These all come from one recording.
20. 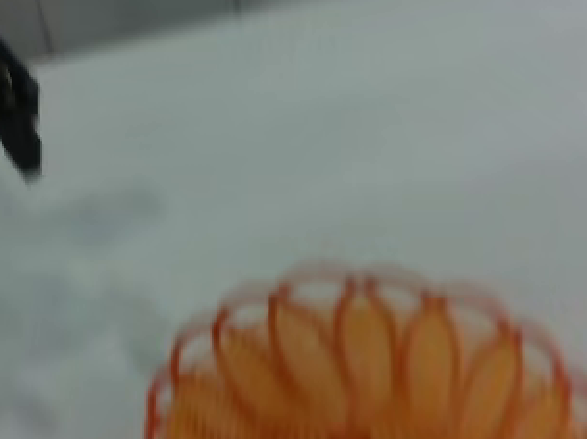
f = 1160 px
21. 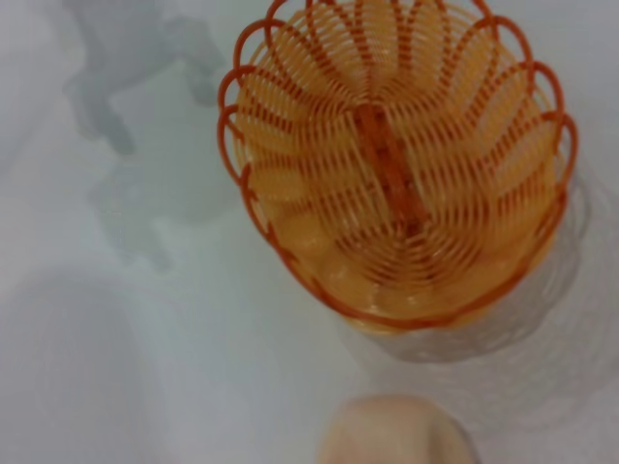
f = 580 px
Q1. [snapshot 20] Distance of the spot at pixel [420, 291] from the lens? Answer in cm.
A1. 53.9 centimetres.

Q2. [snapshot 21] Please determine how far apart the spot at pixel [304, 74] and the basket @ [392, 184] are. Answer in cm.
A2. 7.8 centimetres.

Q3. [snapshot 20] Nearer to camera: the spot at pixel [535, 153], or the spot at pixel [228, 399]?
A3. The spot at pixel [228, 399].

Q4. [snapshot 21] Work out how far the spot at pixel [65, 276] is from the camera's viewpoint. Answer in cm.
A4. 30.3 centimetres.

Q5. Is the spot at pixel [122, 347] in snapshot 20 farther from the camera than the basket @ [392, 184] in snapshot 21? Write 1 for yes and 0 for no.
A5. 1

